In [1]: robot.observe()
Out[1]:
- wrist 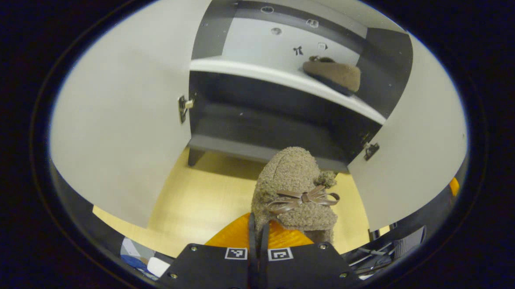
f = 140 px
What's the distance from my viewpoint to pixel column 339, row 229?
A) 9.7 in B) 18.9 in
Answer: A) 9.7 in
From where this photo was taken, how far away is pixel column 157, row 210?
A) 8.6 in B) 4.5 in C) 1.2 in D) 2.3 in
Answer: A) 8.6 in
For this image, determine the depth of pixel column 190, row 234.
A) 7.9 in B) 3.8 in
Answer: A) 7.9 in
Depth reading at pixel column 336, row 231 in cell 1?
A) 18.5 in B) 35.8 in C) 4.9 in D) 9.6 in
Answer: D) 9.6 in
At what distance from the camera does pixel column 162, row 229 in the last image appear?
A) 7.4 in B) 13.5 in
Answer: A) 7.4 in
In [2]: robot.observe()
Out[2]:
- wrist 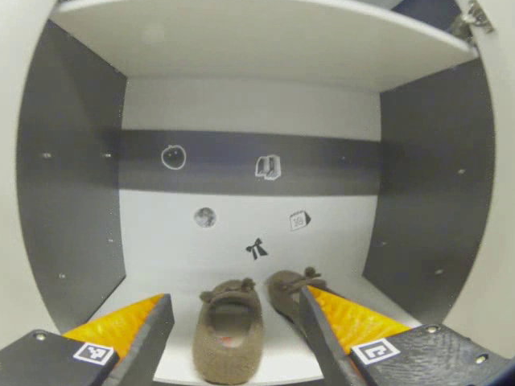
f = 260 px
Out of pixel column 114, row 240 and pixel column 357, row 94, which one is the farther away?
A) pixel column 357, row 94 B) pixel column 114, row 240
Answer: A) pixel column 357, row 94
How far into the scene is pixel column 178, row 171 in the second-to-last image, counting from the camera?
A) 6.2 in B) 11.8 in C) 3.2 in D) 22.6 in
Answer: B) 11.8 in
